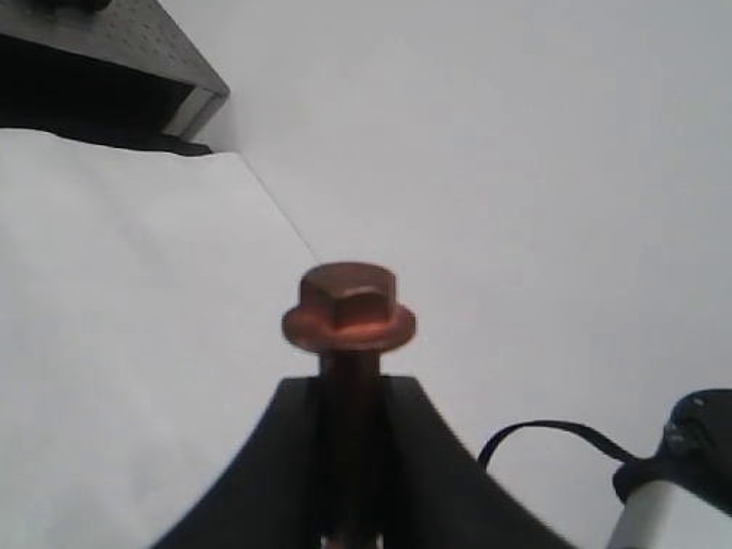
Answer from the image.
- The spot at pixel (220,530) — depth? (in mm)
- 75 mm
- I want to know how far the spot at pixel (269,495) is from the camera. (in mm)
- 81 mm
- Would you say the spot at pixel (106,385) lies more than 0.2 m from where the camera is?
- yes
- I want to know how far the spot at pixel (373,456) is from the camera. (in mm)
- 108 mm
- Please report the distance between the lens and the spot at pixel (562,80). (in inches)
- 26.8 in
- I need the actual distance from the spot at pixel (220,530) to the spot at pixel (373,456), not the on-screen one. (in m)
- 0.037 m
